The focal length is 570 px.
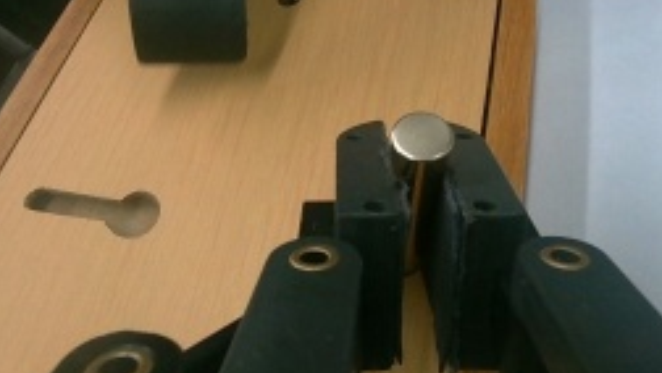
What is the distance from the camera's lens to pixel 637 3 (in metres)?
0.14

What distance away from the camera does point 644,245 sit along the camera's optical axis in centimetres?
11.0

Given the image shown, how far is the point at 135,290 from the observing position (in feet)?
0.37

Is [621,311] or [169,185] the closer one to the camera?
[621,311]

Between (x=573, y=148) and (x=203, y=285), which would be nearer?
(x=203, y=285)

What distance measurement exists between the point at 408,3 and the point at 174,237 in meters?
0.08

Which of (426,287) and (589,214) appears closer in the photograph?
(426,287)

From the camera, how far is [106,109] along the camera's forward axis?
0.14 meters

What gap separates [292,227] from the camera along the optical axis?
0.11 m

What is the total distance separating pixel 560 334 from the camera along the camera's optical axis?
6.0 cm

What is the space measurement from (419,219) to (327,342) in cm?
4.3

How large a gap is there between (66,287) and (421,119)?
0.248ft

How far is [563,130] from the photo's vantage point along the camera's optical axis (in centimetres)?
13.8

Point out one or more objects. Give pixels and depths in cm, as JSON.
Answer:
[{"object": "board", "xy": [206, 151], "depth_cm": 12.8}, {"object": "short metal pin", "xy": [421, 135], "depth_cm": 9.5}]

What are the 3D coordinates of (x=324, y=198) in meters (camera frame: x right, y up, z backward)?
(-0.001, -0.002, -0.117)

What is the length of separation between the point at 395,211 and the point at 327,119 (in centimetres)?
5.2

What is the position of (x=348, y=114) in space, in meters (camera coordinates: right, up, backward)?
(0.004, 0.016, -0.129)

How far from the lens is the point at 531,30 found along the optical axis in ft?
0.45
